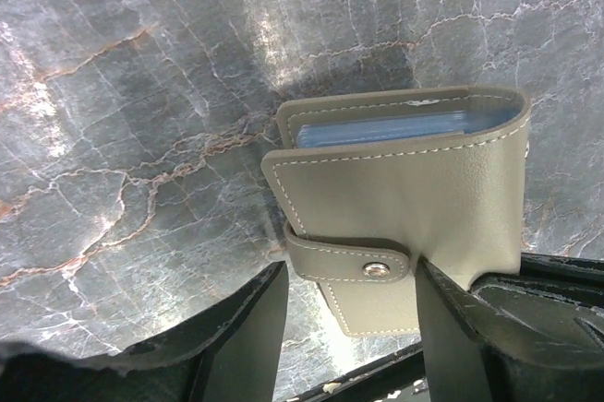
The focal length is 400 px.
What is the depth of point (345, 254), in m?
0.14
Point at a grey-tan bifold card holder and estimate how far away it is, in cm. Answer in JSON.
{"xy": [394, 170], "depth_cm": 11.4}
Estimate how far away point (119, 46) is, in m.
0.11
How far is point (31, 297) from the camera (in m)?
0.13
